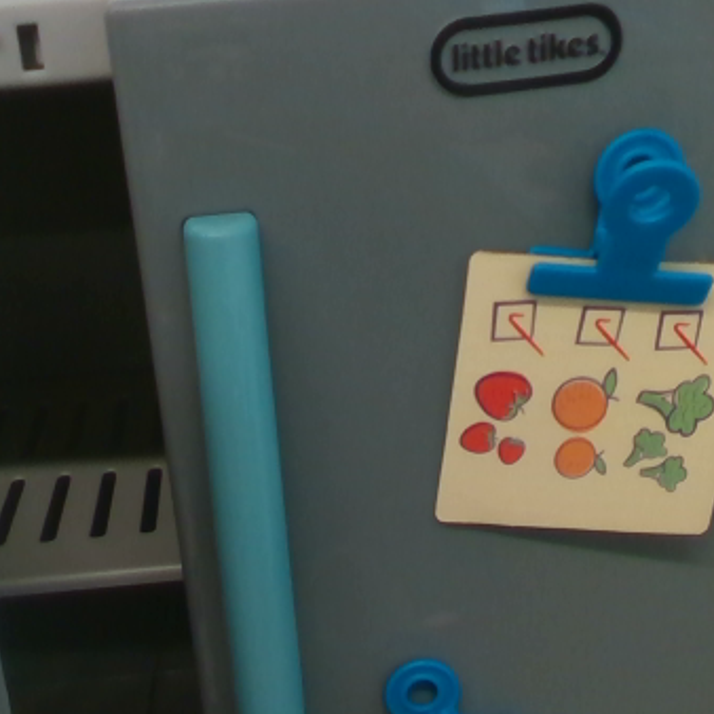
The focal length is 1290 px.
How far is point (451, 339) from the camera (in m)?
0.351
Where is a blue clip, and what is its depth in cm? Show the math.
Position in the image: (643, 216)
Edges: (618, 298), (631, 130)
Apparent size = √((631 − 618)² + (298 − 130)²) = 169 px
True size ≈ 4.3 cm
Distance from the camera = focal length × true size / apparent size = 1290 × 4.3 / 169 = 32.8 cm
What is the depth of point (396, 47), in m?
0.326
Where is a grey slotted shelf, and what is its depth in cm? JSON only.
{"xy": [74, 522], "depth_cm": 49.4}
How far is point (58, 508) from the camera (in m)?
0.510
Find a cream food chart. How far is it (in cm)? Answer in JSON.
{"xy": [596, 391], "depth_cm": 35.2}
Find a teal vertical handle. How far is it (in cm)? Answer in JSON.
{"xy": [243, 522], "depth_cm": 34.7}
